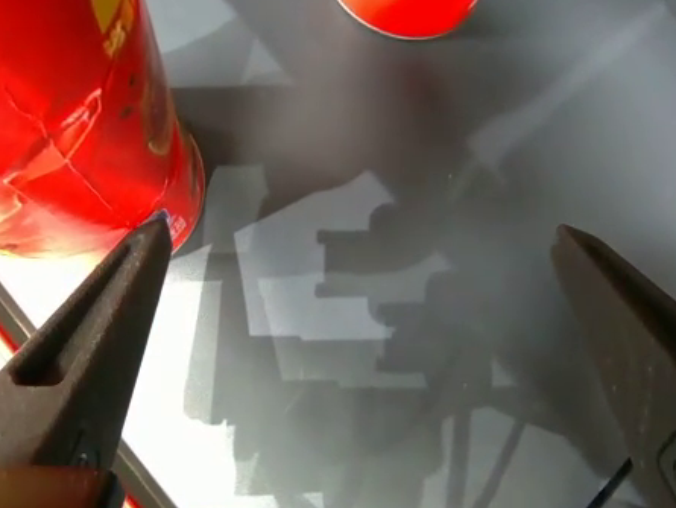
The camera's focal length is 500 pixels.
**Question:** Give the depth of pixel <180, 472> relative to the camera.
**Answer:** 164 mm

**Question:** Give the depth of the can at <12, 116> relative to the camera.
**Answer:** 68 mm

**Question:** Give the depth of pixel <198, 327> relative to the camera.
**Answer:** 173 mm

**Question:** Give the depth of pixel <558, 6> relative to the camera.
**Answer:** 228 mm

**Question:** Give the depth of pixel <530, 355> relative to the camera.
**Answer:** 192 mm

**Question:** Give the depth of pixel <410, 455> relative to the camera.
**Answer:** 177 mm

